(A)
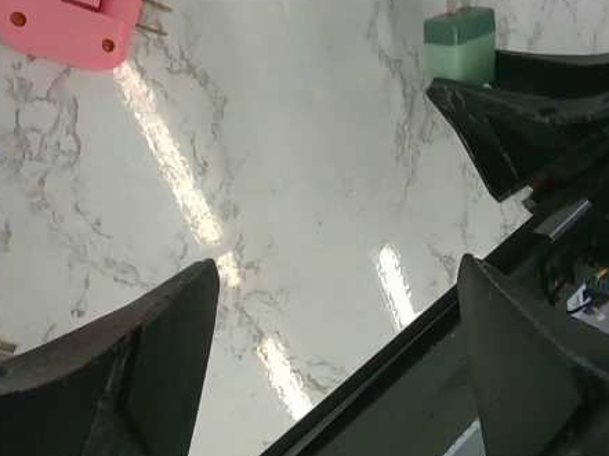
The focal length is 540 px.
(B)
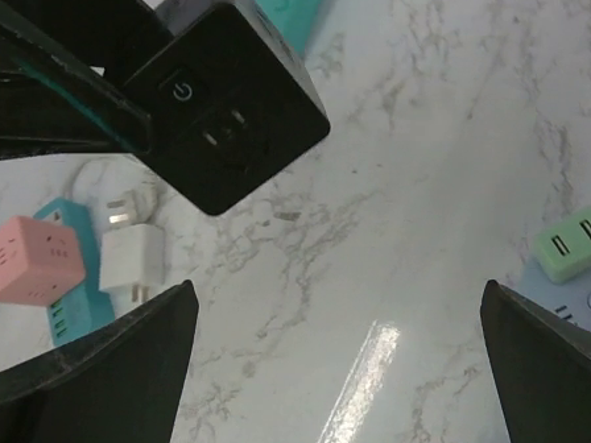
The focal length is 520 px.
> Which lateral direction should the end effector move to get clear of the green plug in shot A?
Left
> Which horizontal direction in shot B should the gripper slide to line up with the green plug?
Right
